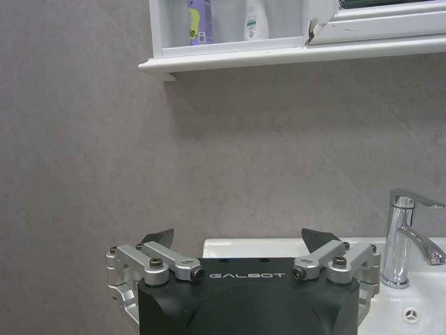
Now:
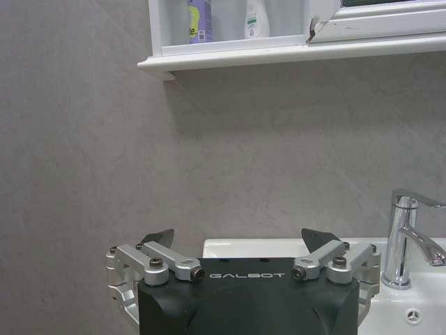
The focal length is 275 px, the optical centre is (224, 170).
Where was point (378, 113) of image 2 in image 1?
[377, 114]
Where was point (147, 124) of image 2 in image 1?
[147, 125]
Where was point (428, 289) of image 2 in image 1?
[426, 289]
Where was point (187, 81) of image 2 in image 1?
[188, 82]
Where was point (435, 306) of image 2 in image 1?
[433, 304]
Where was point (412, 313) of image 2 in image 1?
[410, 312]
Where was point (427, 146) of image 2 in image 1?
[425, 146]
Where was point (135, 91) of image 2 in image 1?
[136, 91]
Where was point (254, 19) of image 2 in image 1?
[254, 21]
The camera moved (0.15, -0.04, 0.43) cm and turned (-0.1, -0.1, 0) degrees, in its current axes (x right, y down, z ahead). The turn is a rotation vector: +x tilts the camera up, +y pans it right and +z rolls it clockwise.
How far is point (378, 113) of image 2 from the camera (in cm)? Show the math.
In image 1: (377, 114)
Lens distortion: small
With the camera's turn undone = (377, 114) rotated by (0.1, 0.1, 0) degrees = (378, 113)
Parallax in x = 378 - 378 = 0 px, too small to triangulate
Estimated depth ≈ 55.4 cm
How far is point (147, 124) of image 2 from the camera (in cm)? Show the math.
In image 1: (147, 125)
Lens distortion: small
With the camera's turn undone = (147, 125) rotated by (0.1, 0.1, 0) degrees = (147, 125)
Parallax in y = 125 - 124 = 1 px, too small to triangulate
Estimated depth ≈ 61.7 cm
